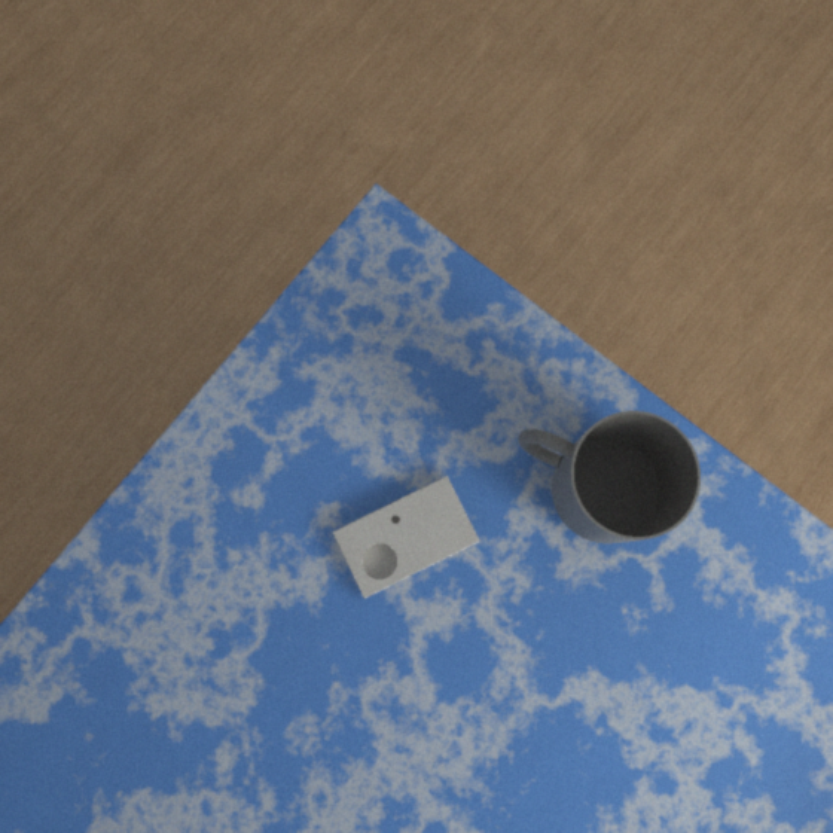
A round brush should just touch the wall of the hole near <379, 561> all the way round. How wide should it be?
around 1.0 inches

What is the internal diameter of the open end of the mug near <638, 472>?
around 3.2 inches

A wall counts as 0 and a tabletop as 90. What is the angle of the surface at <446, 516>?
around 90°

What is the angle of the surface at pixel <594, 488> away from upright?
around 90°

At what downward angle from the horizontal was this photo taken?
around 80°

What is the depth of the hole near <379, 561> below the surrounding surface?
around 0.3 inches

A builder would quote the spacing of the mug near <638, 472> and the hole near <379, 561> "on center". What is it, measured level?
around 7.0 inches

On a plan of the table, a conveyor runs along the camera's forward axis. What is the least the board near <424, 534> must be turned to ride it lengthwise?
around 65°

